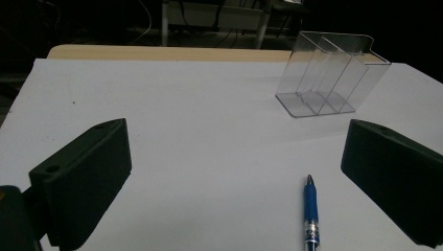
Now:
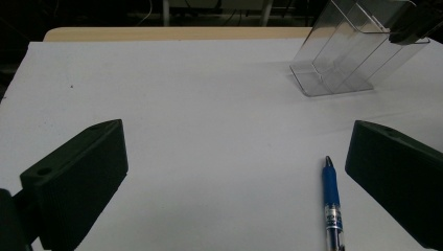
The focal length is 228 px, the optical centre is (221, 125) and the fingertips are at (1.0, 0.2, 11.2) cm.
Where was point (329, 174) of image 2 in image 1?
[310, 192]
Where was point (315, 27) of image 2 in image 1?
[293, 52]
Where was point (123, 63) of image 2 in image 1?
[123, 81]
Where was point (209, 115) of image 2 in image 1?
[201, 133]
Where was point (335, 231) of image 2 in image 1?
[313, 245]
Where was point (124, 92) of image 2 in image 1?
[123, 109]
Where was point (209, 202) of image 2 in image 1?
[198, 215]
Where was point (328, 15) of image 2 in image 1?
[303, 42]
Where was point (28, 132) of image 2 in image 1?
[31, 145]
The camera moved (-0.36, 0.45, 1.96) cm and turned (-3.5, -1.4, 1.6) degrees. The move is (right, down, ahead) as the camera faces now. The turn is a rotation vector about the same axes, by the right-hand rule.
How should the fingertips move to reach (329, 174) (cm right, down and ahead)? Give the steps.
Same point in image 1: (310, 192)
Lens distortion: small, but the parallax is too slight for a reliable depth
Depth by eye ≈ 20.3 cm
Right of the camera = (x − centre x) × depth ÷ focal length = (329 − 221) × 20.3 ÷ 228 = 9.6 cm
Down from the camera = (y − centre y) × depth ÷ focal length = (174 − 125) × 20.3 ÷ 228 = 4.4 cm
From the fingertips = (right, down, depth) − fingertips = (9.6, 4.4, 20.3) − (1.0, 0.2, 11.2) = (8.6, 4.2, 9.1) cm
Would closing now pinch that exact spot? no
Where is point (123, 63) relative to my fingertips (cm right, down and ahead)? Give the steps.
Same point in image 1: (123, 81)
Lens distortion: small
Without the rotation = (123, 81) rotated by (3.5, 1.4, -1.6) degrees = (127, 70)
Parallax in y = 70 − 63 = 7 px, too small to triangulate
Depth by eye ≈ 30.0 cm
Right of the camera ≈ -13.0 cm
Down from the camera ≈ -8.3 cm
From the fingertips = (right, down, depth) − fingertips = (-13.0, -8.3, 30.0) − (1.0, 0.2, 11.2) = (-14.0, -8.5, 18.8) cm
Would closing now pinch that exact spot? no
